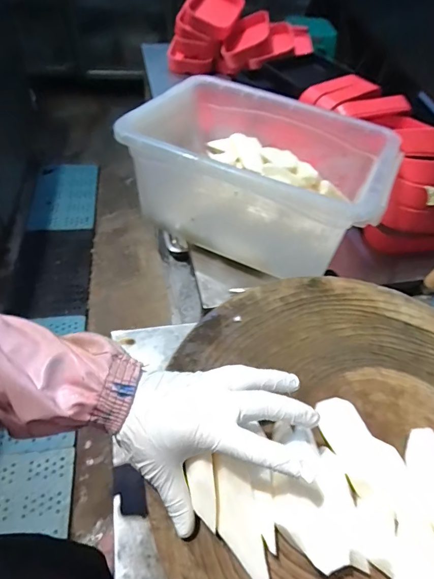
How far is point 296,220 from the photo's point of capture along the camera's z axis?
1.635 feet

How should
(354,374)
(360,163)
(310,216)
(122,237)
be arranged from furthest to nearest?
(122,237) > (360,163) > (310,216) > (354,374)

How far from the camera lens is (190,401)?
0.310 m

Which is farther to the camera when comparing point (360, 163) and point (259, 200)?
point (360, 163)

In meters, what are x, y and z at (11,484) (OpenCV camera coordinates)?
(-0.592, 0.562, 1.094)

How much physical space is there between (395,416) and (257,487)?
0.542 feet

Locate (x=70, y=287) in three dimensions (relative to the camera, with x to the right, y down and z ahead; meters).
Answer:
(-0.598, -0.009, 1.554)

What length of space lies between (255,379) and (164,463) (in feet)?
0.329

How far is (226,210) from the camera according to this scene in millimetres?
554

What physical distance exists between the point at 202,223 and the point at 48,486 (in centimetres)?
96.4

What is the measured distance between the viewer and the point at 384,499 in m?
0.329

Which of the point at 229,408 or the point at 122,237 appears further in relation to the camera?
the point at 122,237

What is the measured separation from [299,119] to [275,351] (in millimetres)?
437

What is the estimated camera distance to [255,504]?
310 millimetres

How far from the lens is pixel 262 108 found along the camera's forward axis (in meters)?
0.668

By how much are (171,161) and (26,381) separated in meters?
0.364

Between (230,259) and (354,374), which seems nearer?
(354,374)

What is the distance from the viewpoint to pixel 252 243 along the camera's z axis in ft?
1.882

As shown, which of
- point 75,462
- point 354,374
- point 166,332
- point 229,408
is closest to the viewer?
point 229,408

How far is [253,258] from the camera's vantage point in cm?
59.1

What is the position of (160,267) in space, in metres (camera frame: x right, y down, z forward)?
(-0.233, -0.090, 1.576)

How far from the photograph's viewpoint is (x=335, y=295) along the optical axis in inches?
18.71

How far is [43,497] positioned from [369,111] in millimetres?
1284
